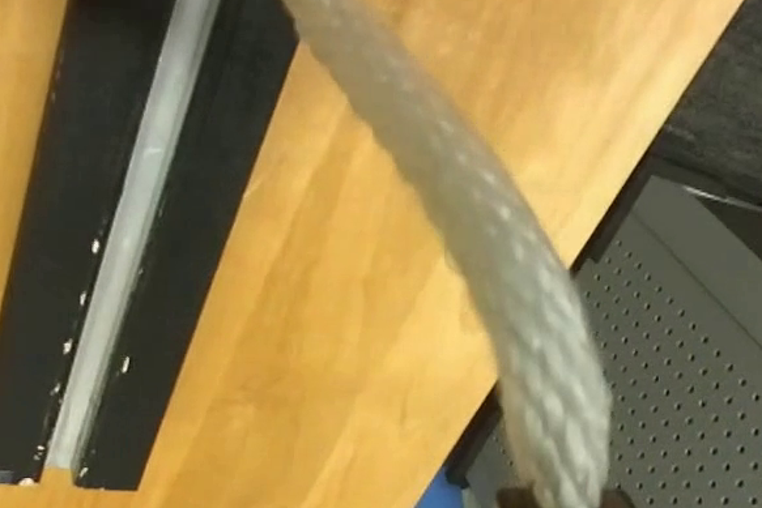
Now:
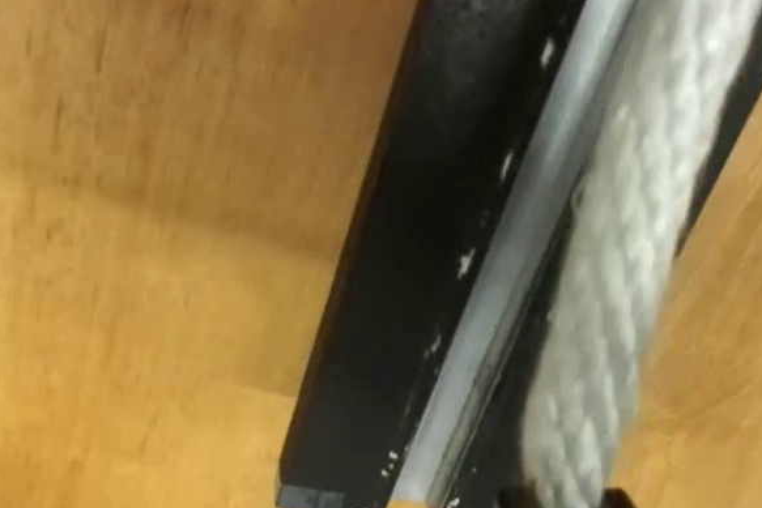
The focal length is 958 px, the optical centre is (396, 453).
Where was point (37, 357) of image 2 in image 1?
out of view
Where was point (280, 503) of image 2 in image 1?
out of view
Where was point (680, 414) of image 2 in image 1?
[248, 393]
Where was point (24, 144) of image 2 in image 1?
out of view
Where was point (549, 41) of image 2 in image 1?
[96, 239]
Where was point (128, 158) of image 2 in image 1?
out of view
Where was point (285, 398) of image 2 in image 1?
out of view
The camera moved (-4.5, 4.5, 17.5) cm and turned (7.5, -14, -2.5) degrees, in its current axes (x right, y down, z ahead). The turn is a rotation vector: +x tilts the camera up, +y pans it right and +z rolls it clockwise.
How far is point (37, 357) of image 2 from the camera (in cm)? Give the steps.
In image 1: out of view, so can't triangulate
Depth by eye ≈ 26.5 cm
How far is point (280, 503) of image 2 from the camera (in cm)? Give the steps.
In image 1: out of view, so can't triangulate
Depth by eye ≈ 23.4 cm
